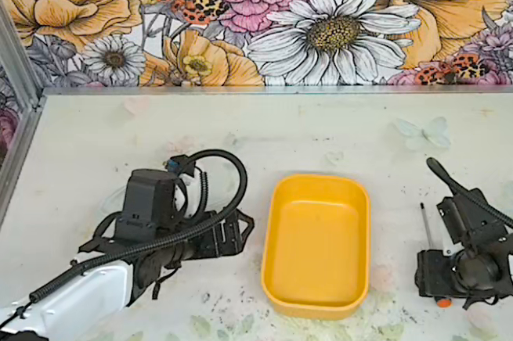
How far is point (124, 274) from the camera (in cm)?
63.1
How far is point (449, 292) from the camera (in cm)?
84.9
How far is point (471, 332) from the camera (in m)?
0.91
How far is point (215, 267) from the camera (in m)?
0.98
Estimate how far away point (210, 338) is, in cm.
90.4
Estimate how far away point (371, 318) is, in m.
0.92
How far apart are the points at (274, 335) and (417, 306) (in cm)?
23.1
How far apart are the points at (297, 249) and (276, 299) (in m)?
0.13
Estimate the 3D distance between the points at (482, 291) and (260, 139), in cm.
50.6
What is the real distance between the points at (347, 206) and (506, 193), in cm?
29.1
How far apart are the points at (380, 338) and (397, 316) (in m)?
0.05
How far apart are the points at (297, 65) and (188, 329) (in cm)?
58.2
